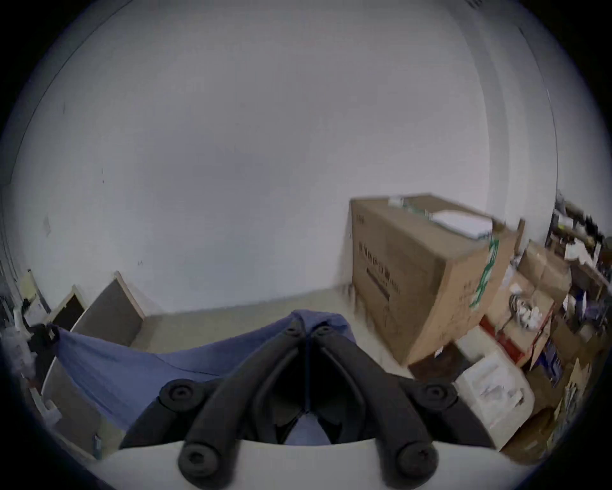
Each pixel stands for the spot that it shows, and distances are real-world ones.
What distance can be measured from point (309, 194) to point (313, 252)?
1.000 feet

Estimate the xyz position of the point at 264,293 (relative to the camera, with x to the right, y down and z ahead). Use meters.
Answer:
(-0.240, 0.276, 1.010)

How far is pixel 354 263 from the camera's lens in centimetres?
99.7

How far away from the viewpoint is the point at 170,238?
78.4 centimetres

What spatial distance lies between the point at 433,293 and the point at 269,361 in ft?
1.571

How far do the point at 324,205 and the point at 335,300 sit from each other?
511 mm

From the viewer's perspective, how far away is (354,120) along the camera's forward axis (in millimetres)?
689

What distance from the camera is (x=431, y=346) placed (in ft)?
1.692

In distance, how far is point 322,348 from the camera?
78 mm

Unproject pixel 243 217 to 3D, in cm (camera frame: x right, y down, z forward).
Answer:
(-29.7, -13.3, 81.7)

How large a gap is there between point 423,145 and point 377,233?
634mm

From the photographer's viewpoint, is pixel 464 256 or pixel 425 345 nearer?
pixel 464 256

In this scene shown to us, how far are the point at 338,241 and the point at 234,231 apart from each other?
1.769 ft

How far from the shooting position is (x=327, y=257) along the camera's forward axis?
987 millimetres

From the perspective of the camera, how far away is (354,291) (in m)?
1.007

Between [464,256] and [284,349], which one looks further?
[464,256]

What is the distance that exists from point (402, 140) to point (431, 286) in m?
0.757

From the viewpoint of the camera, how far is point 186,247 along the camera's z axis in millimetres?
820

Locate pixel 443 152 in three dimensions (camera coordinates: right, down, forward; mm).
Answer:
(826, -561, 790)

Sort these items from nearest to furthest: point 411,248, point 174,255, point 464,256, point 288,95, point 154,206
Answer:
point 464,256 < point 411,248 < point 288,95 < point 154,206 < point 174,255

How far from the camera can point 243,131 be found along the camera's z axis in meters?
0.651

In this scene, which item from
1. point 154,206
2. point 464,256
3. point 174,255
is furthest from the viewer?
point 174,255

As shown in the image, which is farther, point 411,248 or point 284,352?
point 411,248
